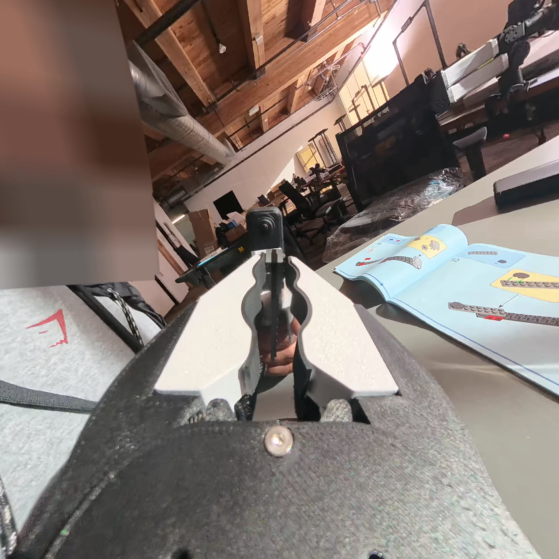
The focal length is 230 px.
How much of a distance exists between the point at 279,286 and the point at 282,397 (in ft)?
0.552

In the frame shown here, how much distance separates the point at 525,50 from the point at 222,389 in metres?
1.395

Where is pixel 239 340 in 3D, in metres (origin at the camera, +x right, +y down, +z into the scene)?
(-0.013, 0.020, 0.078)

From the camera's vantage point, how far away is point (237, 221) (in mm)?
2558

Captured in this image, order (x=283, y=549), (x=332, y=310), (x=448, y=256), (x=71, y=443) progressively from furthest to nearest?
(x=448, y=256) → (x=71, y=443) → (x=332, y=310) → (x=283, y=549)

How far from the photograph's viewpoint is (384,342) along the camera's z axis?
3.12 inches

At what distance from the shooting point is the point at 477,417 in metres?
0.153

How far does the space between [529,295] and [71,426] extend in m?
0.371

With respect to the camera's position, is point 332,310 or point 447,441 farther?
point 332,310

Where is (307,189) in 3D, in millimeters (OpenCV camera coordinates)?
(530, -1687, 4376)

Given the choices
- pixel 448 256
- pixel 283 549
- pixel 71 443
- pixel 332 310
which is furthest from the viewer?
pixel 448 256

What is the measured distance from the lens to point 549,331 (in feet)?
0.559

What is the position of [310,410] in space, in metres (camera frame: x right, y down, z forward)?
(0.030, 0.124, 0.222)

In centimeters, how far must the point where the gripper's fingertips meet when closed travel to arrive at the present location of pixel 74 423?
18.3

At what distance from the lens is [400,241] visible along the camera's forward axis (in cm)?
40.9

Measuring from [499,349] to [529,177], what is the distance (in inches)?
11.44

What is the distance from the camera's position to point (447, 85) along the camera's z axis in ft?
2.867

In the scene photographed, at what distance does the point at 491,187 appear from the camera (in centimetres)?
39.7

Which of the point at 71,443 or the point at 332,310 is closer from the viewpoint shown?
the point at 332,310

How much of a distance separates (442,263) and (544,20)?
119.4 centimetres

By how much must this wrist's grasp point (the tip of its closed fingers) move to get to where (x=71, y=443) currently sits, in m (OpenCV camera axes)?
(-0.136, 0.123, 0.002)

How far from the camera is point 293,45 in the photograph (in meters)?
4.508

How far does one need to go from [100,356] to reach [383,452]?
255mm

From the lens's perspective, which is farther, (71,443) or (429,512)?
(71,443)

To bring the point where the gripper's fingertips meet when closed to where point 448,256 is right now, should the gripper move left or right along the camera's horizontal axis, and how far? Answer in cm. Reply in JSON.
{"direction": "right", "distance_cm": 21.4}

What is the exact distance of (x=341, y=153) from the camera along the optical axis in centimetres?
134.0
